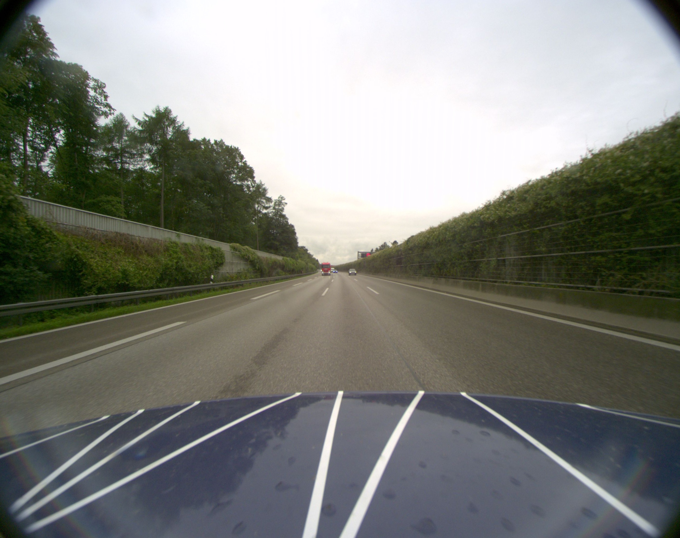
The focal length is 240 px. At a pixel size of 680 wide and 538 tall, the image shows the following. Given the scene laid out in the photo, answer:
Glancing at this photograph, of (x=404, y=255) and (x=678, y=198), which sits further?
(x=404, y=255)

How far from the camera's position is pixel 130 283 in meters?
11.4

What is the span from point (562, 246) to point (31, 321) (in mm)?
18433

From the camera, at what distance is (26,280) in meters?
8.63

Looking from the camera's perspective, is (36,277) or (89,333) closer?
(89,333)

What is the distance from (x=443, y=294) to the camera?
1401 centimetres

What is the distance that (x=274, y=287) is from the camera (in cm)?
2432

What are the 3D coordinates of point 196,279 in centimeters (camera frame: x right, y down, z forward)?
(-1034, 59, 1704)

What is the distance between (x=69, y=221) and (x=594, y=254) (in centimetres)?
1885

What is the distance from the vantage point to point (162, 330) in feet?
23.4

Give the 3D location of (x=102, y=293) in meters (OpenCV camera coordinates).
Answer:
(-10.69, 0.95, 10.71)

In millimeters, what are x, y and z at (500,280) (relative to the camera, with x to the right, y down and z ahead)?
(7358, 396, 11033)

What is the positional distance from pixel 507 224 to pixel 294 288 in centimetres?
1741

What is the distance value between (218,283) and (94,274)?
37.8ft

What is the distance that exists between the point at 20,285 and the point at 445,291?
17754 mm

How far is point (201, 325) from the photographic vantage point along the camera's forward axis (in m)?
7.80

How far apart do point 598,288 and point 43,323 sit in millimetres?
18535

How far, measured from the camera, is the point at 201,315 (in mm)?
9415

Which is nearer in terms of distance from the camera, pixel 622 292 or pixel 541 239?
pixel 622 292

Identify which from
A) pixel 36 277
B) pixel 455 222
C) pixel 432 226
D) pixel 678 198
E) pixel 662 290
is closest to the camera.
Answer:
pixel 678 198

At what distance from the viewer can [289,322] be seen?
7.75m

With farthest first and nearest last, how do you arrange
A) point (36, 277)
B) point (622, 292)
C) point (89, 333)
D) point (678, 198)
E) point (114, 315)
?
1. point (114, 315)
2. point (36, 277)
3. point (89, 333)
4. point (622, 292)
5. point (678, 198)

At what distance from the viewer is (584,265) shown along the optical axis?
7.15 meters
